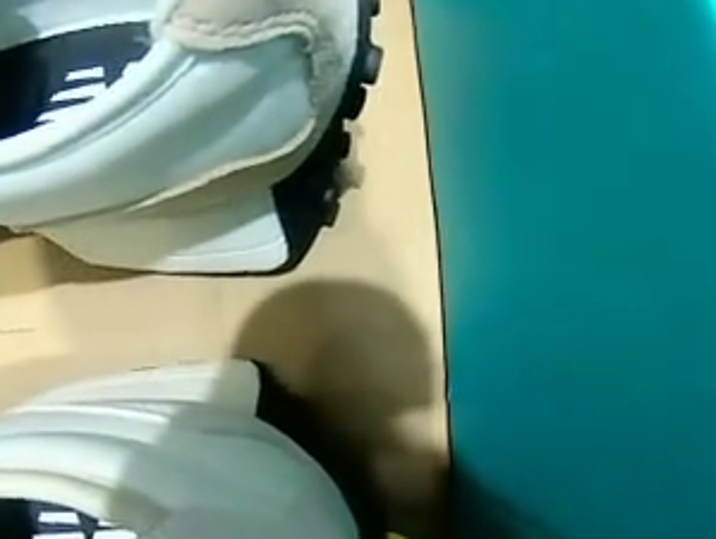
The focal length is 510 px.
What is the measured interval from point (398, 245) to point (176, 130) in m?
0.106

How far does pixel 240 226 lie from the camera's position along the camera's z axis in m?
0.145

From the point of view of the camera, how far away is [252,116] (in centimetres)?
9.6

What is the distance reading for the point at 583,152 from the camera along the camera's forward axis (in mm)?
93

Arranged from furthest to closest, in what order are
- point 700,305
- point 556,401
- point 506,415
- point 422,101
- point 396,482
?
point 422,101, point 396,482, point 506,415, point 556,401, point 700,305

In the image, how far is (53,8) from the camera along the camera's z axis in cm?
11.8

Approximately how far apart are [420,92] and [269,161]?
0.100 meters

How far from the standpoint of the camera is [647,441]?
7.3 centimetres

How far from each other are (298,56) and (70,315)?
126 millimetres

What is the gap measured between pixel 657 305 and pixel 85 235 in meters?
0.140

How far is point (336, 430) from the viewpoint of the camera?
6.53 inches

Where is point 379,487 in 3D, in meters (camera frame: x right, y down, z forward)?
(0.008, 0.075, 0.165)

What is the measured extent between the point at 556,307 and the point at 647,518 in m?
0.050

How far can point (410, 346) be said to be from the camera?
0.175 m

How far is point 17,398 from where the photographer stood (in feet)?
0.494

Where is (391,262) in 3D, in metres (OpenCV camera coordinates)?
(0.012, -0.003, 0.179)

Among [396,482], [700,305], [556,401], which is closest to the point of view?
[700,305]

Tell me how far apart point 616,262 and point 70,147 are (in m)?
0.099

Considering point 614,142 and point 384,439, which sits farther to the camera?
point 384,439

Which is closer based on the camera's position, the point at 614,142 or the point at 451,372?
the point at 614,142

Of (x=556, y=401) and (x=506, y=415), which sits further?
(x=506, y=415)

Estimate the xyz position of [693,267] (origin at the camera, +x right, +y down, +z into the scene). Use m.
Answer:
(0.050, -0.002, 0.065)

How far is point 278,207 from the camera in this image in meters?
0.145
